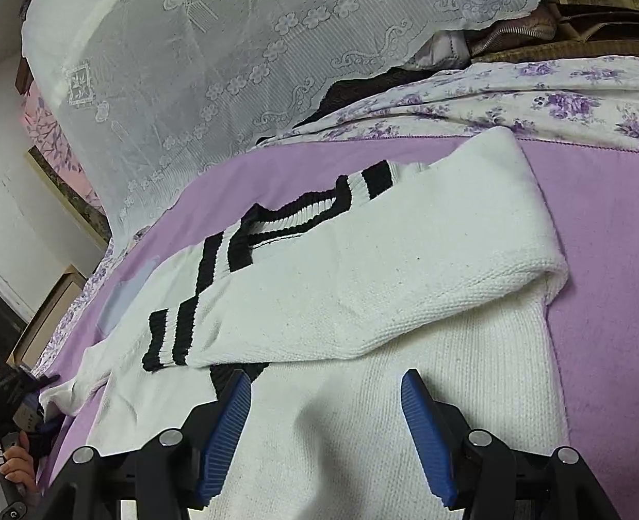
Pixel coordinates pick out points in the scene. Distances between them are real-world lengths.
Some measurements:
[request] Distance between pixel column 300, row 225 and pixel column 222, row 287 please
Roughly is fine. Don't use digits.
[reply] Four inches.
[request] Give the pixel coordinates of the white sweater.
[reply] column 350, row 306
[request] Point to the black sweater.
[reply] No black sweater in this image.
